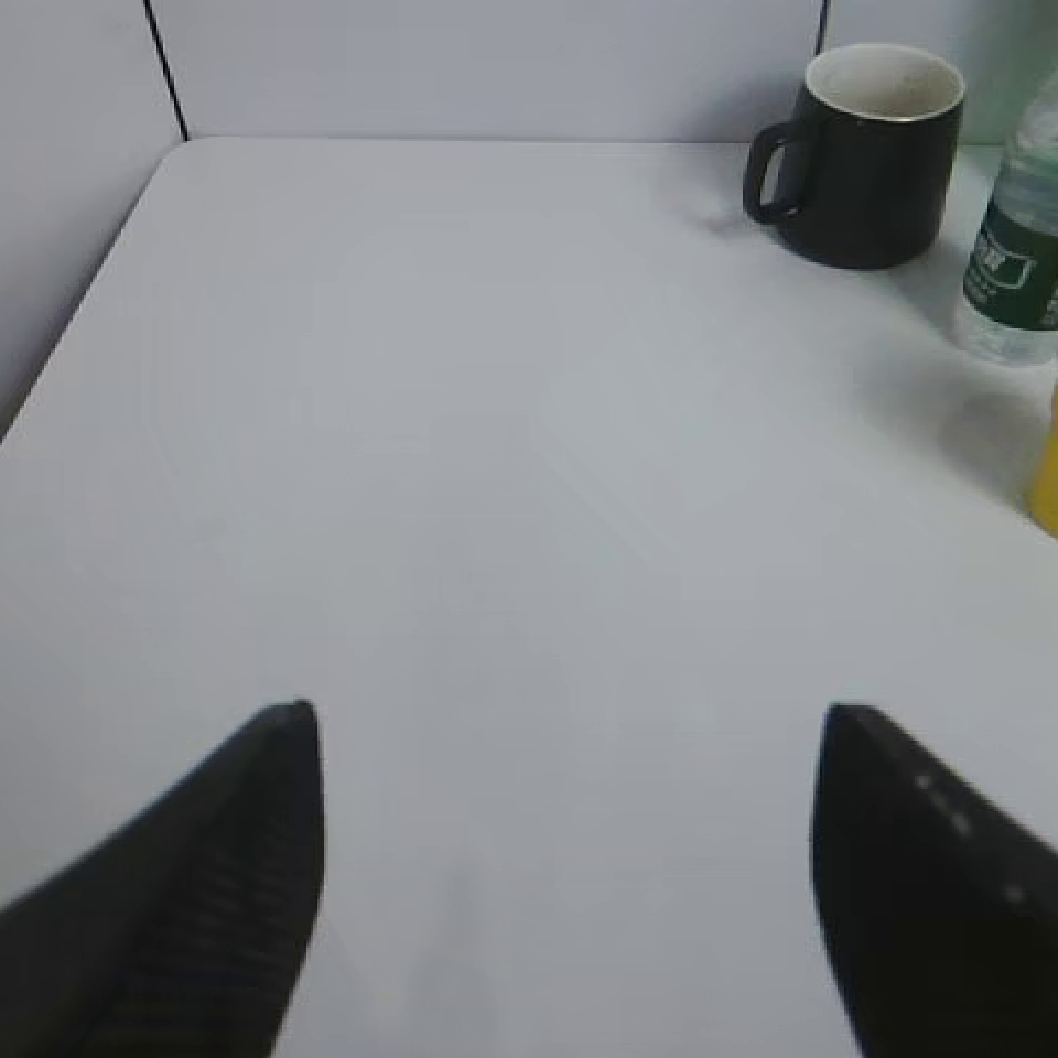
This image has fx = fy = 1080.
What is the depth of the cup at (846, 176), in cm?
57.4
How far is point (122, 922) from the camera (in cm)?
7.6
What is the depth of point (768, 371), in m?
0.531
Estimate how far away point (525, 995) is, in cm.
32.9
